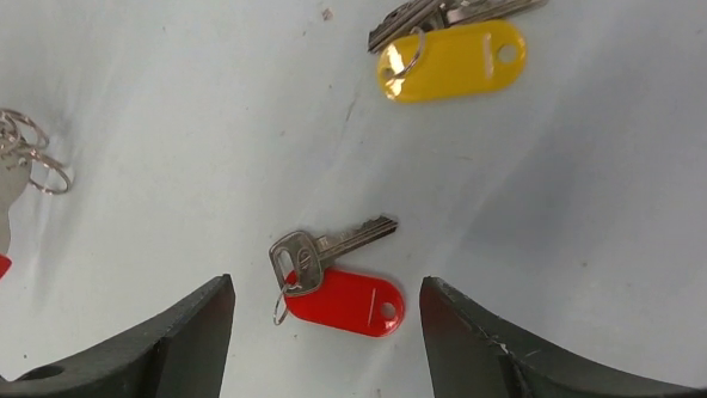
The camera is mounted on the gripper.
Operator: Sweeping your eyes across this photo in one direction, from which side, left or right, should you start so that the yellow-tagged key near (472, 59) is seen before the red-tagged key near (352, 301)?
Robot: Right.
Operator: Always grabbing the leftmost remaining item in view, which of the red-tagged key near (352, 301) or the yellow-tagged key near (472, 59) gets picked second?
Robot: The yellow-tagged key.
Operator: To drag a selection box from the center of the yellow-tagged key near (472, 59) to the center of the red-tagged key near (352, 301) in top-origin pixel coordinates, would the y displacement be negative or positive?
Robot: Positive.
